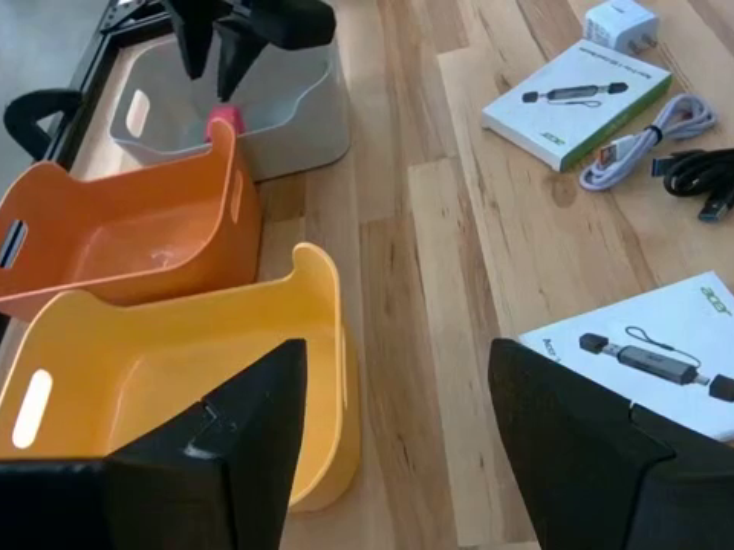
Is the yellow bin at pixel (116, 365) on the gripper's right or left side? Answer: left
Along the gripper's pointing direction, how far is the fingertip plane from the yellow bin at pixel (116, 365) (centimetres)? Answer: 21.1 centimetres
